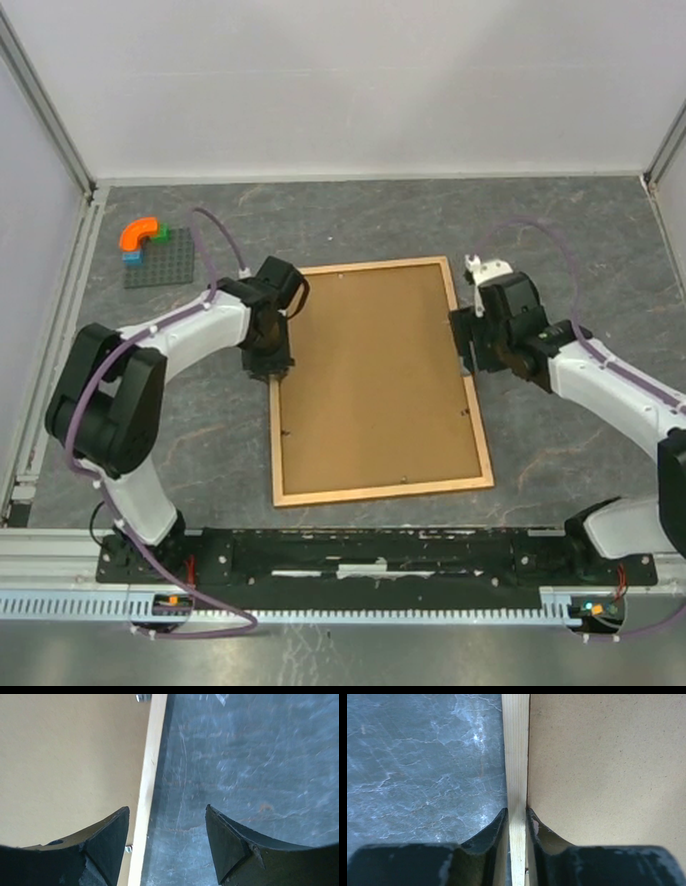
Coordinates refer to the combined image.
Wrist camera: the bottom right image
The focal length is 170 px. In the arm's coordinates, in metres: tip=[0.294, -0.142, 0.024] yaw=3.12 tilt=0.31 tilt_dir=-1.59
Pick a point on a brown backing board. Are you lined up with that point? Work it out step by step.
Brown backing board: pixel (607, 774)
Where the gripper would land: (517, 808)
Gap right in the picture ≈ 0.073 m
Gap up in the picture ≈ 0.032 m
Picture right, in the arm's axes = (cos(yaw), sin(yaw)) = (cos(3.12), sin(3.12)) = (-1.000, 0.022)
Picture up, in the arm's axes = (-sin(yaw), cos(yaw)) = (-0.022, -1.000)
Move = gap right × picture right + gap up × picture up = 0.073 × (-1.000, 0.022) + 0.032 × (-0.022, -1.000) = (-0.074, -0.030) m
Goal = tip + move = (0.294, -0.142) + (-0.074, -0.030) = (0.220, -0.172) m
Length of the move = √((-0.074)² + (-0.030)²) = 0.080 m
Lined up (within 0.02 m)? 0.080 ≥ 0.02, so no
